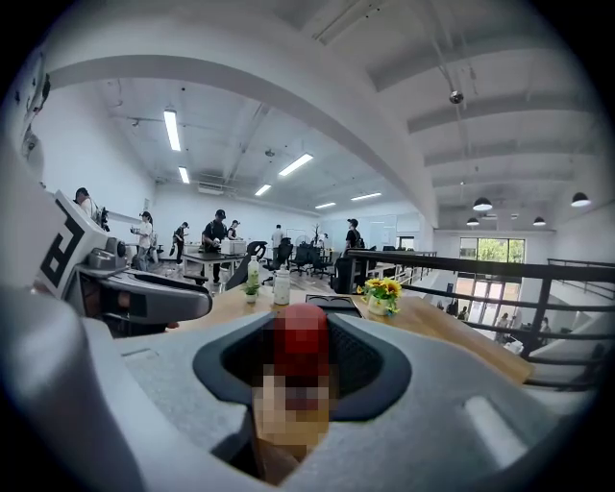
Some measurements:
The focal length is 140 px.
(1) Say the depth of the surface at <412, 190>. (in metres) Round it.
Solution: Roughly 2.3 m.
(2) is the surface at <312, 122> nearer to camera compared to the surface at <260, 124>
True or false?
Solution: true
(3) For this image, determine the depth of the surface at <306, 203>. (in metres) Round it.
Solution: 6.2 m.
